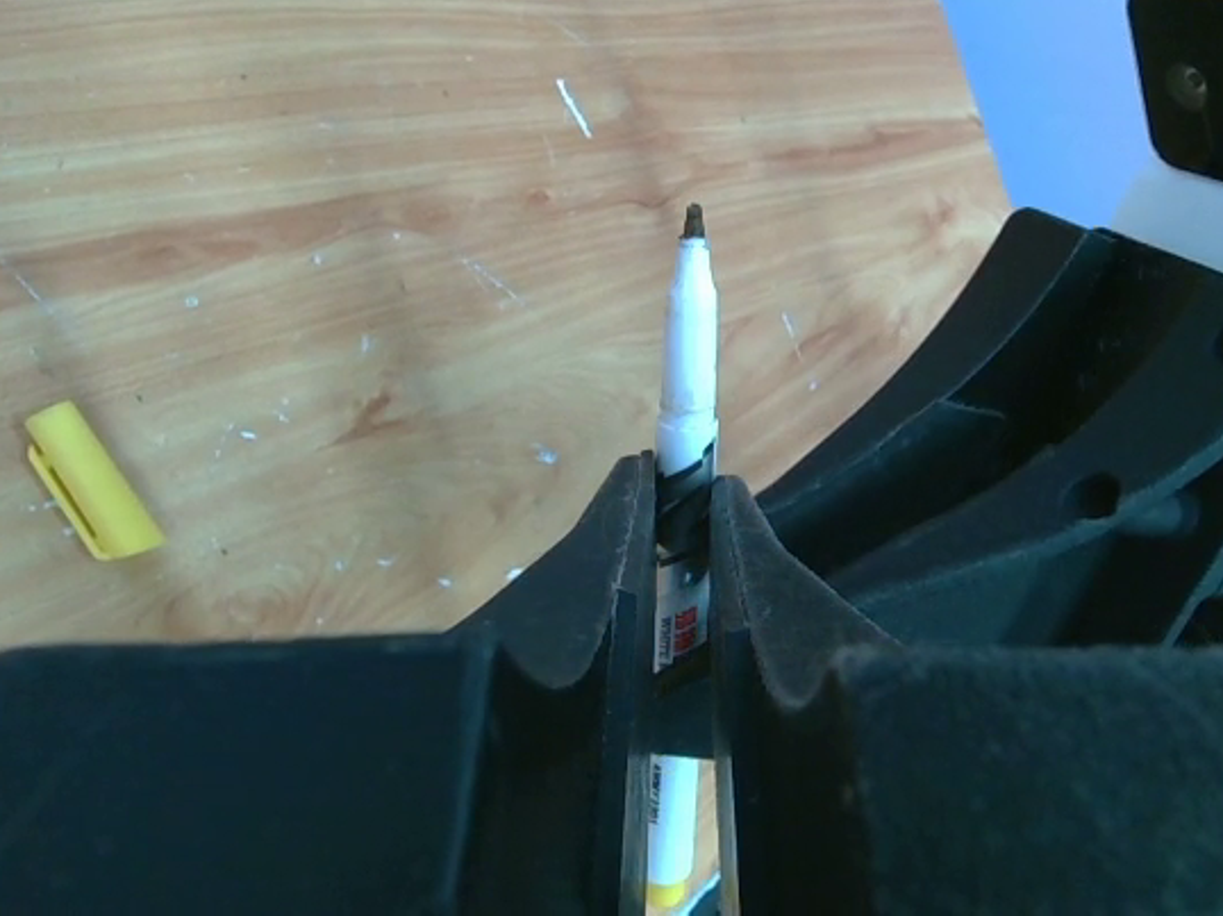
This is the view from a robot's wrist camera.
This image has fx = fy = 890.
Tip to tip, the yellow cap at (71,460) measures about 1.6 inches.
